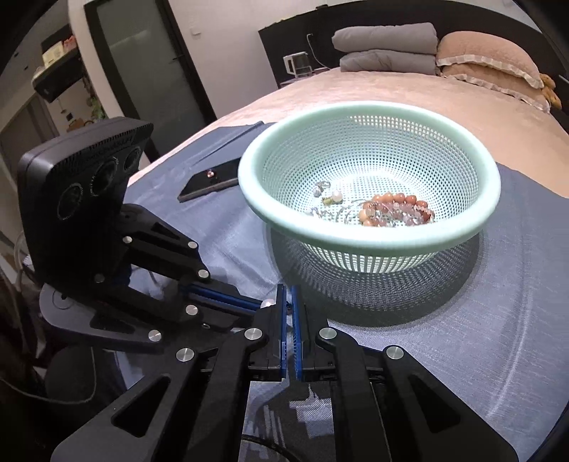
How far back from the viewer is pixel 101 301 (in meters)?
0.080

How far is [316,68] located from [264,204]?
1909mm

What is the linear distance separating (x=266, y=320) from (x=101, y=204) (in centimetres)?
10.0

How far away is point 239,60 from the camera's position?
5.073 ft

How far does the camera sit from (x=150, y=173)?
1.711 feet

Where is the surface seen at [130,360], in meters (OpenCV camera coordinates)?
(-0.158, 0.128, 0.158)

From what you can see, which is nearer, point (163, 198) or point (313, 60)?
point (163, 198)

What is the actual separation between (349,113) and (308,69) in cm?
167.4

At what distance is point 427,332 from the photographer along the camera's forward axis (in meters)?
0.113

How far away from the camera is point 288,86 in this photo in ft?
3.030

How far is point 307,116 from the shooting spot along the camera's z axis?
209 millimetres

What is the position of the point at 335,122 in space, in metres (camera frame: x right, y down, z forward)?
(0.059, -0.127, 0.217)

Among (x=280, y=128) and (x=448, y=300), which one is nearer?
(x=448, y=300)

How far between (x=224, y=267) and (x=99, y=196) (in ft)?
0.447

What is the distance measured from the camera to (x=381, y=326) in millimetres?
129

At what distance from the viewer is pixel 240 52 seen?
150.6cm

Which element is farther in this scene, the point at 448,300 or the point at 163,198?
the point at 163,198

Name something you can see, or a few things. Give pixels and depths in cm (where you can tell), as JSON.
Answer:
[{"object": "pearl", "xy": [266, 303]}, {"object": "dark phone", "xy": [209, 183], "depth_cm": 32.5}, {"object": "mint green basket", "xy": [370, 243], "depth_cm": 8.5}]
